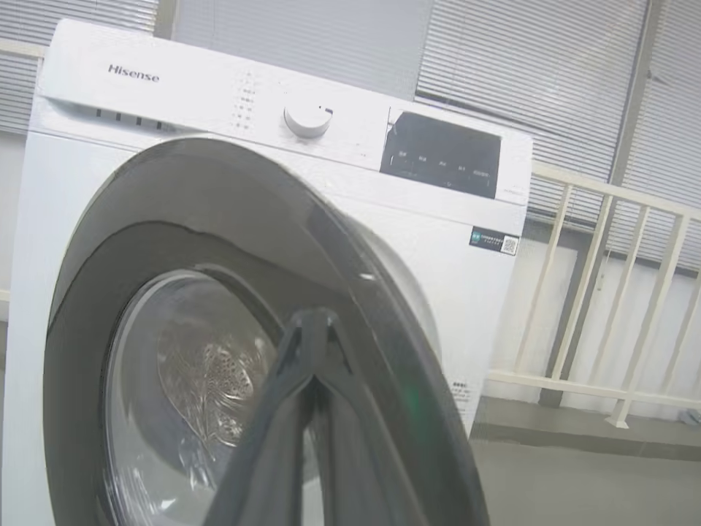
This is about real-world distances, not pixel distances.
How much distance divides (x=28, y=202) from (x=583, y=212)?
4.712ft

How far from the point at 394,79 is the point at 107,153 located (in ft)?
3.126

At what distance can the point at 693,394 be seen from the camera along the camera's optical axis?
1425mm

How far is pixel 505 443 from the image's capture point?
1.254m

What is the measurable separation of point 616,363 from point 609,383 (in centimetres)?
7.9

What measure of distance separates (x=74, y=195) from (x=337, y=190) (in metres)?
0.288

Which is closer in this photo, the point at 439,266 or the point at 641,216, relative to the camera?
the point at 439,266

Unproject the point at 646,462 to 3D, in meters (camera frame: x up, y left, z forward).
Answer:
(-0.671, -0.997, 1.250)

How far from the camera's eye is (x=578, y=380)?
54.50 inches

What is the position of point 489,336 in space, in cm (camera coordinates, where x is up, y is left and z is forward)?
(-9.5, -17.8, 47.8)

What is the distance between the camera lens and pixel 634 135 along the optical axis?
1.272 m

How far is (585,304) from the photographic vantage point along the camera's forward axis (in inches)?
52.10

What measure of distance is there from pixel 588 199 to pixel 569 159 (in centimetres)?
14.6

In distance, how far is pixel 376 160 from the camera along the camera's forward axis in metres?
0.429

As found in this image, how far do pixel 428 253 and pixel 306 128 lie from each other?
207 mm

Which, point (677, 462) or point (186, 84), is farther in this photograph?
point (677, 462)

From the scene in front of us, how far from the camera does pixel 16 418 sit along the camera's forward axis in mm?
385

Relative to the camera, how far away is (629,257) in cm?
128.2

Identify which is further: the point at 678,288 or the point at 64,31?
the point at 678,288

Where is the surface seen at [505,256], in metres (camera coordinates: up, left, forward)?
(0.008, -0.194, 0.468)

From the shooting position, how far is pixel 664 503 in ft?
3.445
